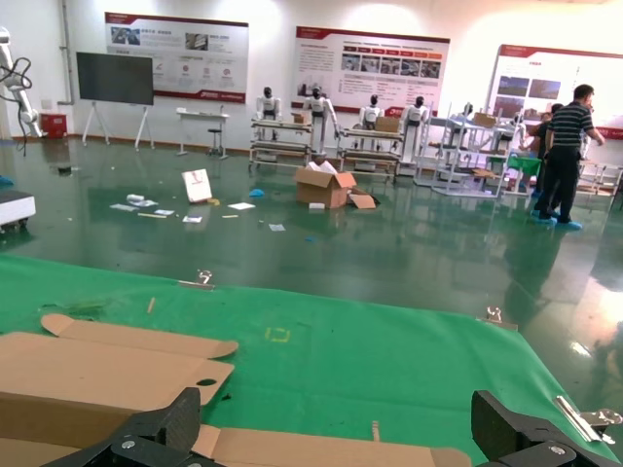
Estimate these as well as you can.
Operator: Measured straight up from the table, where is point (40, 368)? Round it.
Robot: Measured up from the table, point (40, 368) is at 0.03m.
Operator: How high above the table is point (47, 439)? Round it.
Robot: Relative to the table, the height of point (47, 439) is 0.00m.
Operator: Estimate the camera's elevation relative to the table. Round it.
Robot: The lens's height over the table is 0.34m.
